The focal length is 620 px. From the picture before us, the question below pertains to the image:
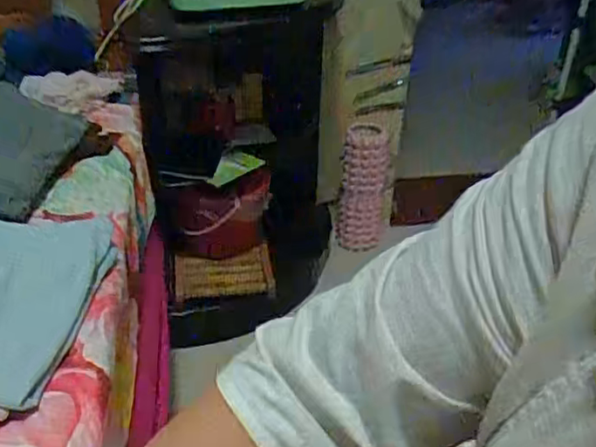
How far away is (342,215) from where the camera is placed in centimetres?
160.9

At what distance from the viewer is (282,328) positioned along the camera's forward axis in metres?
0.322

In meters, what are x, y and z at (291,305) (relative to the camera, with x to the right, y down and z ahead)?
(-0.017, 0.193, 1.441)

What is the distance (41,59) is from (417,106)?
2.892 ft

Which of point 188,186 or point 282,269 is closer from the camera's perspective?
point 188,186

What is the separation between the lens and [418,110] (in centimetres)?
156.0

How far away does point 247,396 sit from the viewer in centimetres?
30.0

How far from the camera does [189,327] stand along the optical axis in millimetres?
1294

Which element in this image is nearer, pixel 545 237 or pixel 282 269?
pixel 545 237

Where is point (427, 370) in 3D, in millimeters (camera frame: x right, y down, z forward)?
(54, 62, 263)

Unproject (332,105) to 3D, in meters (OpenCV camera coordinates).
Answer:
(0.070, -0.246, 1.321)

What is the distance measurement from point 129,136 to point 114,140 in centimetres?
3.0

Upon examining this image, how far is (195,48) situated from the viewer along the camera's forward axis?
1000 millimetres

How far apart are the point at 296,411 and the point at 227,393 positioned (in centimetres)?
3.6

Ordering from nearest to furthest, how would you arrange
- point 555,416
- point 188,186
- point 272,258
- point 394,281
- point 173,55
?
point 555,416 → point 394,281 → point 173,55 → point 188,186 → point 272,258

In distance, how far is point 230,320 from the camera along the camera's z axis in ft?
4.389

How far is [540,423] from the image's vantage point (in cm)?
23.3

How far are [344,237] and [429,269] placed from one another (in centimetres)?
137.1

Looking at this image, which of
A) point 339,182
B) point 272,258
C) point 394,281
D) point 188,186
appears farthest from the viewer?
point 339,182

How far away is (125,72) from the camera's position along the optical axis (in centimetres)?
120.1

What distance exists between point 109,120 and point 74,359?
0.634 meters

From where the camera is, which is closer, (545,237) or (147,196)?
(545,237)

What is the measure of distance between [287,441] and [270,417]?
0.014m
